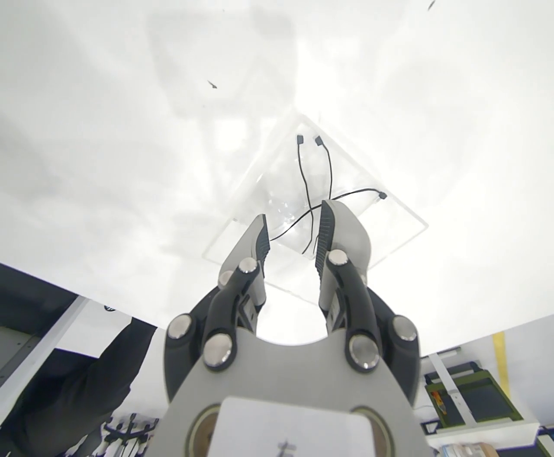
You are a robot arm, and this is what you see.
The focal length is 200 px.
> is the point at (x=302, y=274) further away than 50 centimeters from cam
no
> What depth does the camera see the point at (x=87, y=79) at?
roughly 9.8 centimeters
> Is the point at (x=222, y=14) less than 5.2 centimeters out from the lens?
no
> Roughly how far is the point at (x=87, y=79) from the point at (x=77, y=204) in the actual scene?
roughly 8.7 centimeters
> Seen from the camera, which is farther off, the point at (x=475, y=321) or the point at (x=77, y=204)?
the point at (x=475, y=321)
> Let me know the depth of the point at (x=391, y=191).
roughly 14.3 centimeters
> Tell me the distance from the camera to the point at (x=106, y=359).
roughly 66.5 centimeters
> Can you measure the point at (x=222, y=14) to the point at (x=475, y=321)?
roughly 40.1 centimeters
